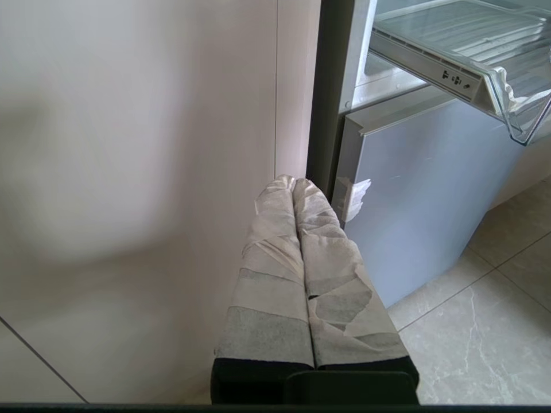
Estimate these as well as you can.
1. Which is the more faraway one, the spot at (81, 392) or the spot at (39, 331)?
the spot at (81, 392)
2. What's the distance from my viewpoint to the spot at (364, 210)?
72 cm
3. I wonder if the spot at (524, 233) is further away from the camera than the spot at (68, 299).
yep
